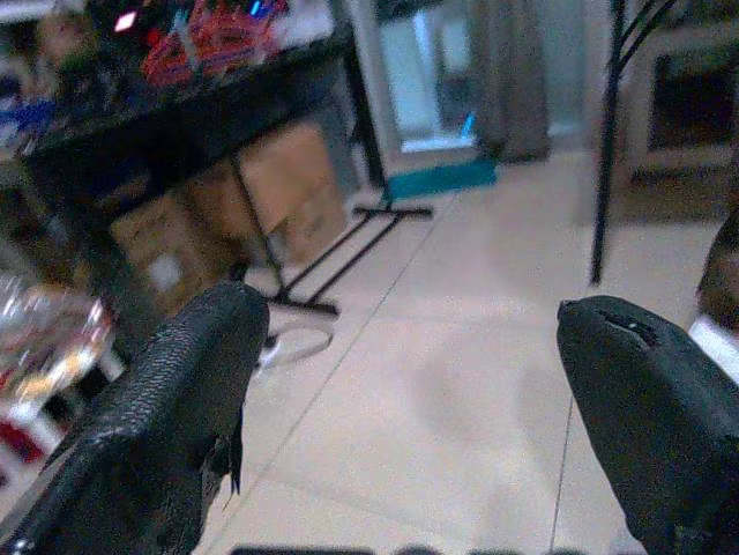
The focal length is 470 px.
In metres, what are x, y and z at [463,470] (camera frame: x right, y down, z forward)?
(0.167, 0.359, 0.870)

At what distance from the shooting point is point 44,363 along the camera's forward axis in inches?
37.67

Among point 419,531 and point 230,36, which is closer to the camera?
point 419,531

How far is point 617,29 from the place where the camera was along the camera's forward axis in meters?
0.892

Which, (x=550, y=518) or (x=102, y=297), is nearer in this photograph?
(x=550, y=518)

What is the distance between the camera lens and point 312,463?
0.961 metres

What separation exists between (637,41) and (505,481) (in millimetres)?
922

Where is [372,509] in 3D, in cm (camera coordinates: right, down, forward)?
(-0.2, 42.2, 84.9)

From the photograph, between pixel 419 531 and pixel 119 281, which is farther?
pixel 119 281

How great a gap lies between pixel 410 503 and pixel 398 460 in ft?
0.302

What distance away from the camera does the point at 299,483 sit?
0.927 meters

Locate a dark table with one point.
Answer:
(184, 110)

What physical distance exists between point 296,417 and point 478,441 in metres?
0.414

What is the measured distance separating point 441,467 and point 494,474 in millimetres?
98

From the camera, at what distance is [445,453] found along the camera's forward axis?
907mm

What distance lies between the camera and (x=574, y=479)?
31.64 inches

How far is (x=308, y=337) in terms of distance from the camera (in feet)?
4.309

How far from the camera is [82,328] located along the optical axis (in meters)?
1.008
